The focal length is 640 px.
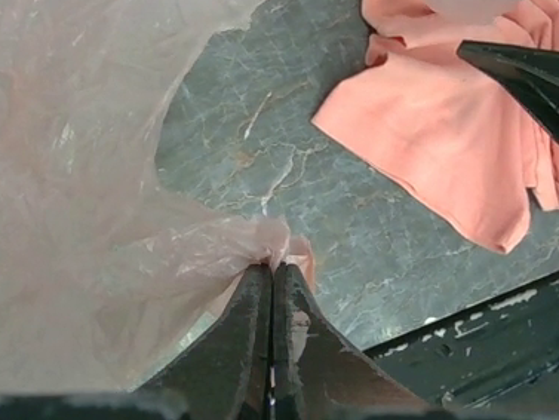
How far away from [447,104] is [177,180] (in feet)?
0.65

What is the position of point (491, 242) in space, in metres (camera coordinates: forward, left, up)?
(0.438, -0.145, -0.022)

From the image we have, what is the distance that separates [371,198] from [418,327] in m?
0.09

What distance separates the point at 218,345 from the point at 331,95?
31.1cm

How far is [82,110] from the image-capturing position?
1.076ft

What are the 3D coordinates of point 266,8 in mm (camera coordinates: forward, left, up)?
(382, 8, 121)

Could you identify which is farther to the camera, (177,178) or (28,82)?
(177,178)

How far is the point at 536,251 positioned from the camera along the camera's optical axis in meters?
0.48

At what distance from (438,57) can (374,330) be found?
0.594 ft

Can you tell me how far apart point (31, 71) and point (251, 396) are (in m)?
0.28

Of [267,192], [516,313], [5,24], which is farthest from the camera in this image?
[516,313]

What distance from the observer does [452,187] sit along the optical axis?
0.44 m

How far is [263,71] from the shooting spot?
38.2 cm

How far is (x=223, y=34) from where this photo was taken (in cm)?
36.9

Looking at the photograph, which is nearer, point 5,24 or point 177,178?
point 5,24

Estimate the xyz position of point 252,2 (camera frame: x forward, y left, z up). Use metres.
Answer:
(0.374, 0.016, 0.122)

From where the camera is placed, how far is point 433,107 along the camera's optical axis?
0.43 metres

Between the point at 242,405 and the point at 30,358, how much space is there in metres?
0.26

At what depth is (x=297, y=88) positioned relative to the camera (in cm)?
39.1

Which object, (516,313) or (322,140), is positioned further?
(516,313)

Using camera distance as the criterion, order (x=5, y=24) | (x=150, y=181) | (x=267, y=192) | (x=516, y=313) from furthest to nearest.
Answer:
1. (x=516, y=313)
2. (x=267, y=192)
3. (x=150, y=181)
4. (x=5, y=24)

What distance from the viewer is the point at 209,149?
366 millimetres

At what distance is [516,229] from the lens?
0.43m
